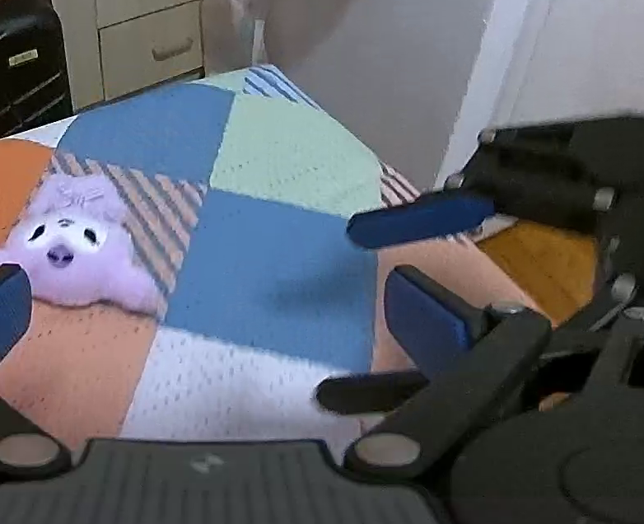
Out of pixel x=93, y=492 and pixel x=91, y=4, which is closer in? pixel x=93, y=492
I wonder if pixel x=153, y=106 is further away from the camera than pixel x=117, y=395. yes
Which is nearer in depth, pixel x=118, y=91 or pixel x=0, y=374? pixel x=0, y=374
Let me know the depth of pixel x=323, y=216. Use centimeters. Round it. 42
